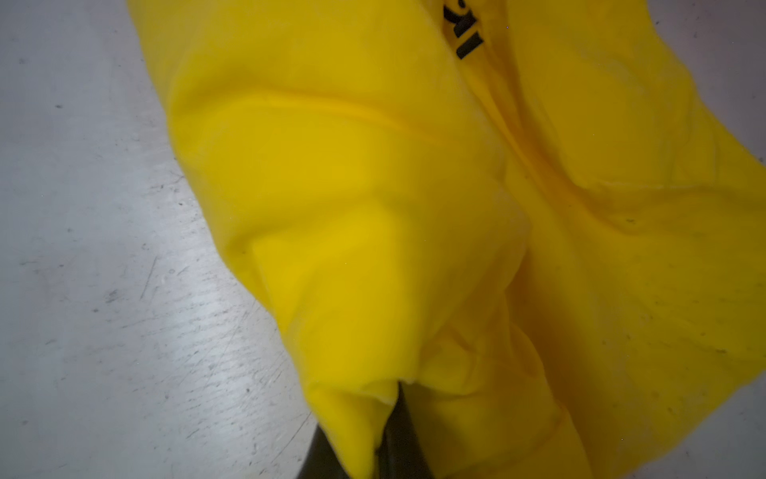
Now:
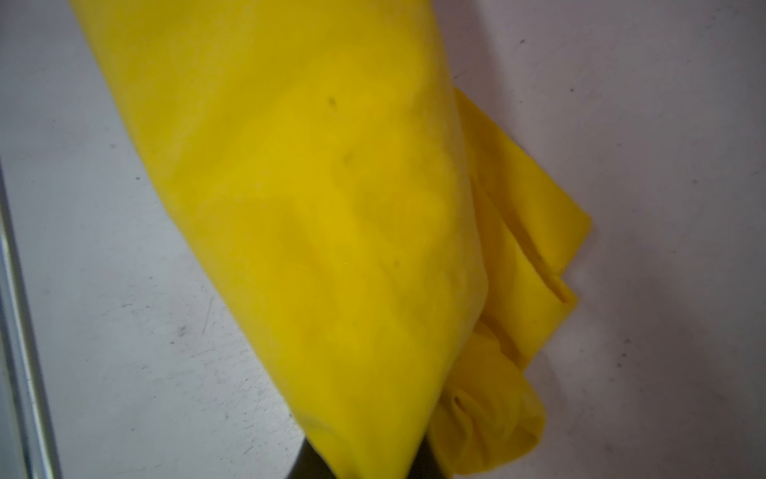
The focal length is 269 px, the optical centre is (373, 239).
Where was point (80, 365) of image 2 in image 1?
out of view
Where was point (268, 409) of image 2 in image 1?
[221, 385]
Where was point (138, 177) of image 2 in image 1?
[60, 107]
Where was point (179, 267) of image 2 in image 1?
[113, 220]
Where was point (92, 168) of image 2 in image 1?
out of view
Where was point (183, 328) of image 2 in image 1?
[113, 293]
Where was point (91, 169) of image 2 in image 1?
out of view
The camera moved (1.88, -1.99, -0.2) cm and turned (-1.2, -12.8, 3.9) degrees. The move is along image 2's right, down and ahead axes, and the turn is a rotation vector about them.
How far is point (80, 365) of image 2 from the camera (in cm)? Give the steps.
Same point in image 1: out of view, so can't triangulate
Estimated depth ≈ 16.4 cm
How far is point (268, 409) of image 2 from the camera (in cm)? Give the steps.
Same point in image 1: (221, 385)
Lens distortion: small, but non-square pixels can throw off triangulation
Estimated depth ≈ 14.8 cm
